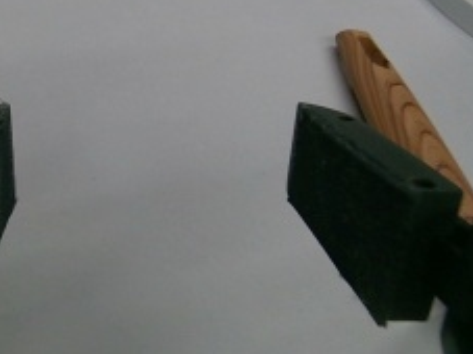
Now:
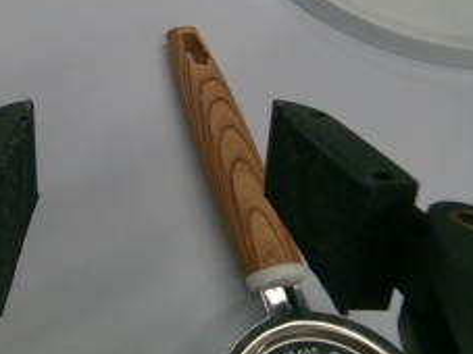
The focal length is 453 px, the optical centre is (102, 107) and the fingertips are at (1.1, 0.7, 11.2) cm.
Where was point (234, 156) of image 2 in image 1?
[438, 161]
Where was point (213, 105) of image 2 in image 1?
[405, 108]
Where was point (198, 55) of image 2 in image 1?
[377, 59]
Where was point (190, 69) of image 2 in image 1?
[374, 71]
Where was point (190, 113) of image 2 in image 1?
[375, 113]
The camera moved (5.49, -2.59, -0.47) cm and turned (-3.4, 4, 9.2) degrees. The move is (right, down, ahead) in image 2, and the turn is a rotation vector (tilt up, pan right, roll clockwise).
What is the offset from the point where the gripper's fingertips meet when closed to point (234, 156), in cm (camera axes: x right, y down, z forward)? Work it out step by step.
Same point in image 1: (438, 161)
Lens distortion: small
Corrected for the turn = (438, 161) rotated by (3.4, -4, -9.2) degrees = (393, 83)
Shift in x = 393 - 234 = 159 px
Pixels from centre = 393 - 102 = 291 px
Depth = (focal length * move right - pixels from centre * move ahead) / shift = (453 * 5.49 - 291 * (-0.47)) / 159 = (2486.97 - (-136.77)) / 159 = 2623.74 / 159 = 16.5 cm
Right of the camera = (x - centre x) * depth / focal length = (234 - 102) * 16.5 / 453 = 4.8 cm
Down from the camera = (y - centre y) * depth / focal length = (156 - 107) * 16.5 / 453 = 1.8 cm
From the fingertips = (right, down, depth) - fingertips = (4.8, 1.8, 16.5) - (1.1, 0.7, 11.2) = (3.7, 1.1, 5.3) cm
Would closing now pinch that exact spot? no
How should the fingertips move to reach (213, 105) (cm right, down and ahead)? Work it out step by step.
Same point in image 1: (405, 108)
Lens distortion: small
Corrected for the turn = (405, 108) rotated by (3.4, -4, -9.2) degrees = (357, 38)
Shift in x = 357 - 213 = 144 px
Pixels from centre = 357 - 102 = 255 px
Depth = (focal length * move right - pixels from centre * move ahead) / shift = (453 * 5.49 - 255 * (-0.47)) / 144 = (2486.97 - (-119.85)) / 144 = 2606.82 / 144 = 18.1 cm
Right of the camera = (x - centre x) * depth / focal length = (213 - 102) * 18.1 / 453 = 4.4 cm
Down from the camera = (y - centre y) * depth / focal length = (105 - 107) * 18.1 / 453 = -0.1 cm
From the fingertips = (right, down, depth) - fingertips = (4.4, -0.1, 18.1) - (1.1, 0.7, 11.2) = (3.3, -0.8, 6.9) cm
Would closing now pinch that exact spot? no
